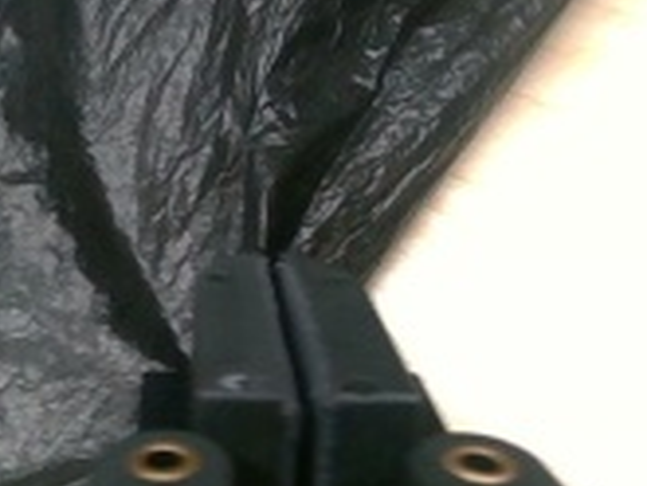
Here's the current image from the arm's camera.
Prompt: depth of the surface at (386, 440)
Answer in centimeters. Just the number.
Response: 7.8

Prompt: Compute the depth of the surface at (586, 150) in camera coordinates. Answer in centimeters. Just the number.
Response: 15.8

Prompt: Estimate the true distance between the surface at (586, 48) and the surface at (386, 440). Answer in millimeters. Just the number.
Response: 108

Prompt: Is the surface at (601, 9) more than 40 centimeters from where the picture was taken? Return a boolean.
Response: False

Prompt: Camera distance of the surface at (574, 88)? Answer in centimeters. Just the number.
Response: 15.9

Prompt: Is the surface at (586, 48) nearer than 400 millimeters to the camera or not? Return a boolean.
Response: True

